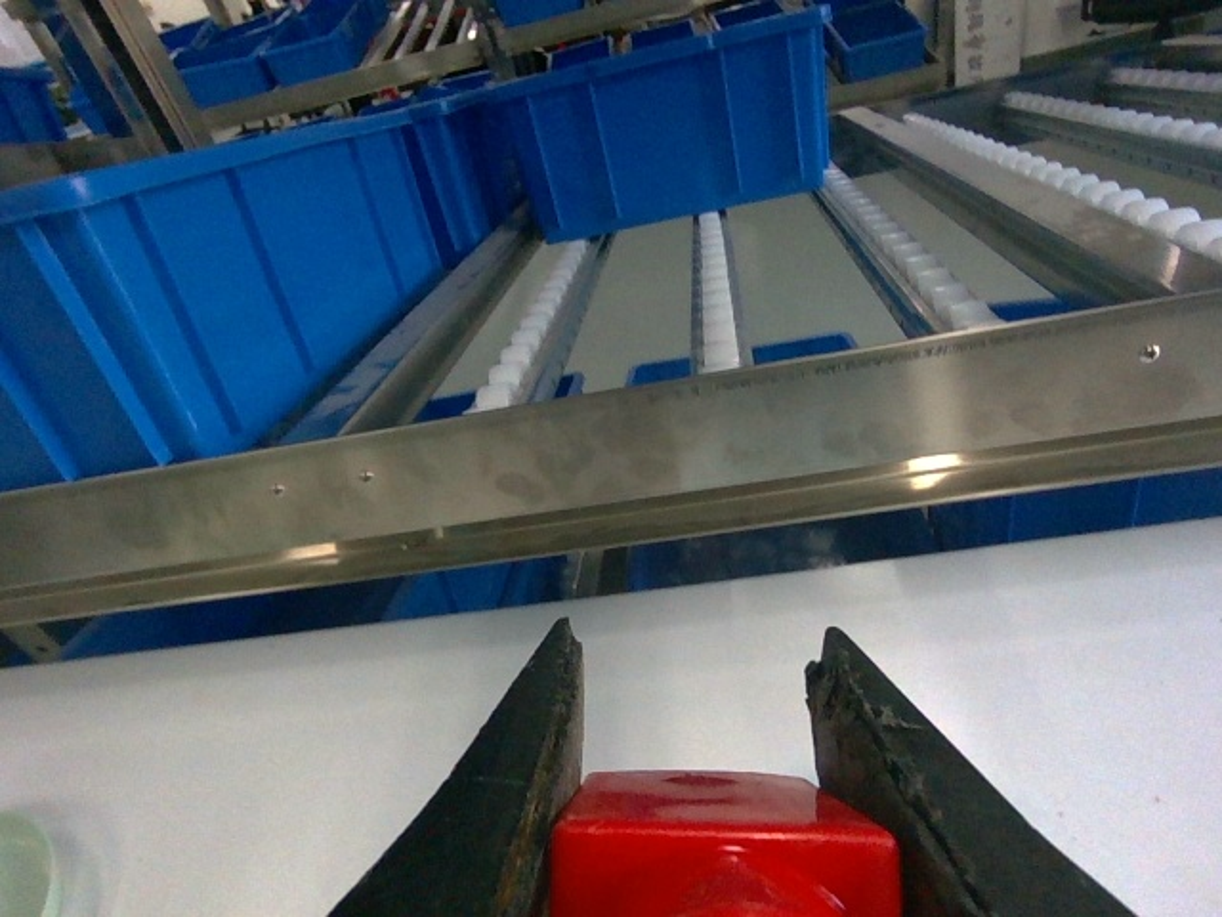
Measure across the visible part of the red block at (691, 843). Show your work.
Actual size ~ 3.3 cm
Opposite edges: (552, 843), (896, 843)
Apparent size = 896 - 552 = 344 px
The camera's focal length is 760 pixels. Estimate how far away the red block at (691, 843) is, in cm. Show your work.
Distance from the camera = focal length * actual size / apparent size = 760 * 3.3 / 344 = 7.3 cm
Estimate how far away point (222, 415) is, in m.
0.459
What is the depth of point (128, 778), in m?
0.496
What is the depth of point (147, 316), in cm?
40.8
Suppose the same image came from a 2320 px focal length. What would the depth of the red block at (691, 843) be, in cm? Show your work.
Distance from the camera = focal length * actual size / apparent size = 2320 * 3.3 / 344 = 22.3 cm
